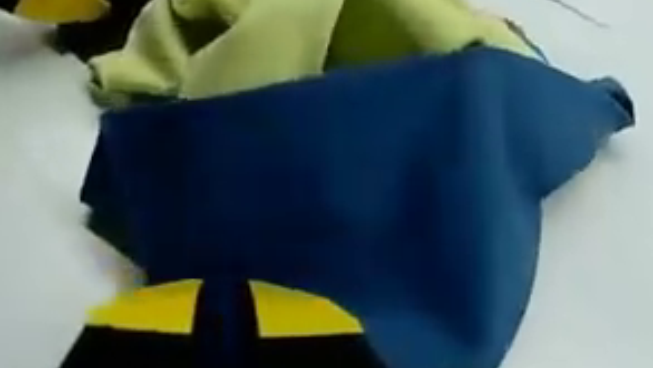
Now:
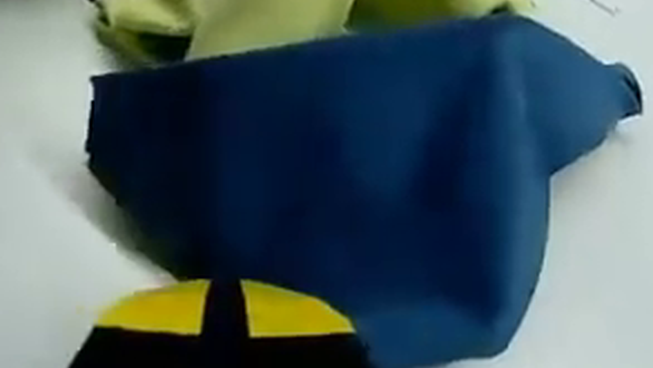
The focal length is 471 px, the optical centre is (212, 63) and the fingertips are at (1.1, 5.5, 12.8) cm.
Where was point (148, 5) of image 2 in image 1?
[136, 66]
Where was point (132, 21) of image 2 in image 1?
[123, 82]
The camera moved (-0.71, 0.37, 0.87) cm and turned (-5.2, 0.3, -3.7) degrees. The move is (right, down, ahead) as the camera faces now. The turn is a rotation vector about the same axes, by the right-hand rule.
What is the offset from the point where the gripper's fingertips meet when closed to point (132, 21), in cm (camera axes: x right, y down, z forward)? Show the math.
Match in image 1: (123, 82)
Lens distortion: small
Without the rotation = (123, 82) rotated by (5.2, -0.3, 3.7) degrees = (121, 33)
Disparity in y = 33 - 21 = 12 px
Pixels from centre = 33 - 63 = -30 px
Depth = (focal length * move down - pixels from centre * move ahead) / disparity = (471 * 0.37 - (-30) * 0.87) / 12 = (174.27 - (-26.1)) / 12 = 200.37 / 12 = 16.7 cm
Right of the camera = (x - centre x) * depth / focal length = (132 - 212) * 16.7 / 471 = -2.8 cm
Down from the camera = (y - centre y) * depth / focal length = (21 - 63) * 16.7 / 471 = -1.5 cm
Offset = (right, down, depth) - fingertips = (-2.8, -1.5, 16.7) - (1.1, 5.5, 12.8) = (-3.9, -7.0, 3.9) cm
Between the fingers? no
